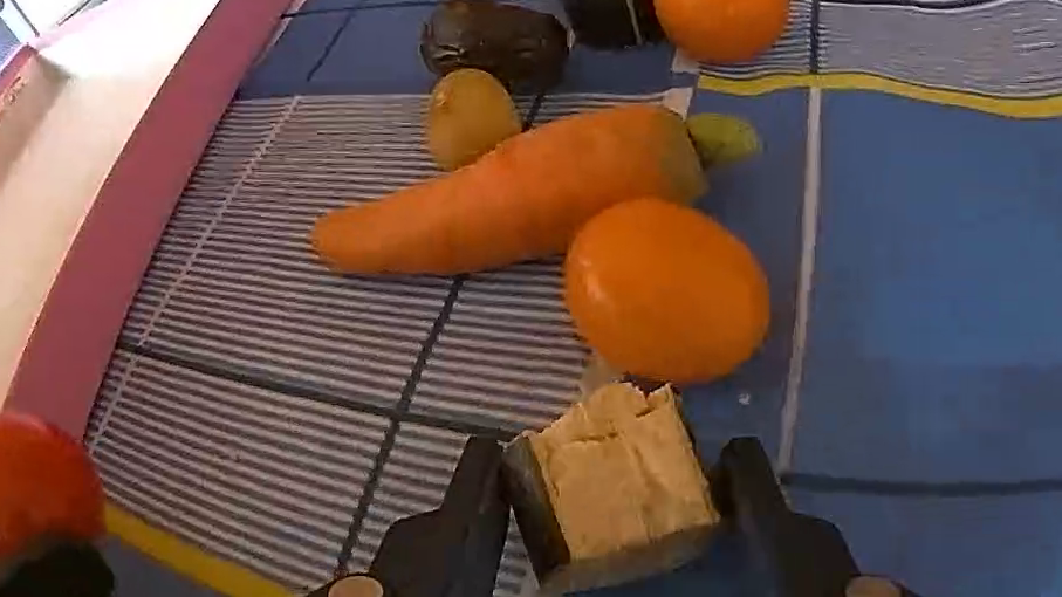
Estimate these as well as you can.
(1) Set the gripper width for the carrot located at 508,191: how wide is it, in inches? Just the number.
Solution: 1.0
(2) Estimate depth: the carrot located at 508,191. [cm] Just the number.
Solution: 15.0
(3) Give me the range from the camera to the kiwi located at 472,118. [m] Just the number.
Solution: 0.172
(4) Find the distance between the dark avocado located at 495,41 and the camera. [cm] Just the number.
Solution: 18.3
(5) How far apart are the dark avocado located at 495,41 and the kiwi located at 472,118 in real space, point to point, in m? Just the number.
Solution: 0.026
